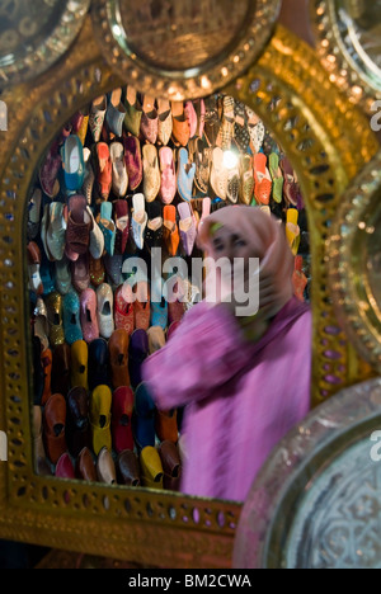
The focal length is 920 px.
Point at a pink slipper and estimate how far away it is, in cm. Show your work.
Pixel: (167, 175)
Opposite edges: (165, 146), (169, 203)
Apparent span = sqrt((169 - 165)^2 + (203 - 146)^2) = 57 px
Real span: about 21.0 cm
Distance = focal length * real span / apparent span = 920 * 21.0 / 57 = 338.9 cm
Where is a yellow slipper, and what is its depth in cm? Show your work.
Pixel: (100, 418)
Opposite edges: (97, 455), (100, 386)
Apparent span = sqrt((100 - 97)^2 + (455 - 386)^2) = 69 px
Real span: about 25.4 cm
Distance = focal length * real span / apparent span = 920 * 25.4 / 69 = 338.7 cm
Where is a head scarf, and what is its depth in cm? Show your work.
Pixel: (260, 248)
Opposite edges: (226, 207), (290, 298)
Apparent span = sqrt((290 - 226)^2 + (298 - 207)^2) = 111 px
Real span: about 37.3 cm
Distance = focal length * real span / apparent span = 920 * 37.3 / 111 = 309.2 cm
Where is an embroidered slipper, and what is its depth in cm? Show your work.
Pixel: (122, 419)
Opposite edges: (120, 453), (123, 386)
Apparent span = sqrt((123 - 120)^2 + (453 - 386)^2) = 67 px
Real span: about 25.0 cm
Distance = focal length * real span / apparent span = 920 * 25.0 / 67 = 343.3 cm
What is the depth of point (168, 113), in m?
3.26
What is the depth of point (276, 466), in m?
2.87
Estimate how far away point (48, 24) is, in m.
3.04
